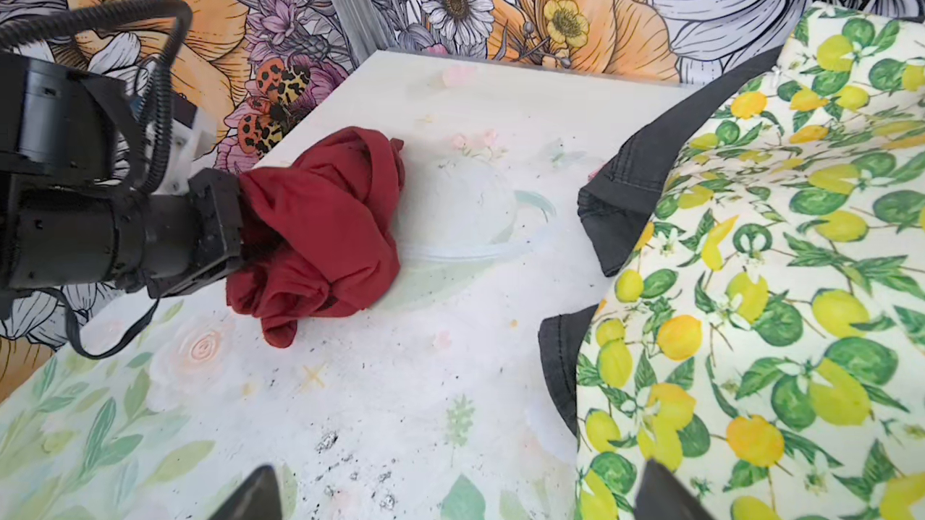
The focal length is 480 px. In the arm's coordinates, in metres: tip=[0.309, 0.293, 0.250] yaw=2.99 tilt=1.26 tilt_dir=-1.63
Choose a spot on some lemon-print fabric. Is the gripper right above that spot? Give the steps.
Lemon-print fabric: at (873, 344)
Going straight down, the gripper lands: below the image
Offset right in the image: about 0.148 m
Offset up in the image: about 0.073 m
Image right, in the arm's axes = (cos(yaw), sin(yaw)) = (cos(2.99), sin(2.99)) = (-0.989, 0.151)
Image up, in the arm's axes = (-sin(yaw), cos(yaw)) = (-0.151, -0.989)
Move = offset right * image right + offset up * image up = 0.148 * (-0.989, 0.151) + 0.073 * (-0.151, -0.989) = (-0.157, -0.050) m
Target = tip + move = (0.309, 0.293) + (-0.157, -0.050) = (0.152, 0.243) m
Distance to move = sqrt((-0.157)^2 + (-0.050)^2) = 0.165 m
Lined up (within 0.02 m)? 0.165 >= 0.02, so no
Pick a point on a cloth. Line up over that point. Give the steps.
Cloth: at (319, 218)
Going straight down, the gripper lands: below the image
Offset right in the image: about -0.158 m
Offset up in the image: about 0.248 m
Image right, in the arm's axes = (cos(yaw), sin(yaw)) = (cos(2.99), sin(2.99)) = (-0.989, 0.151)
Image up, in the arm's axes = (-sin(yaw), cos(yaw)) = (-0.151, -0.989)
Move = offset right * image right + offset up * image up = -0.158 * (-0.989, 0.151) + 0.248 * (-0.151, -0.989) = (0.119, -0.269) m
Target = tip + move = (0.309, 0.293) + (0.119, -0.269) = (0.428, 0.024) m
Distance to move = sqrt(0.119^2 + (-0.269)^2) = 0.294 m
Already lined up (within 0.02 m)? 0.294 >= 0.02, so no
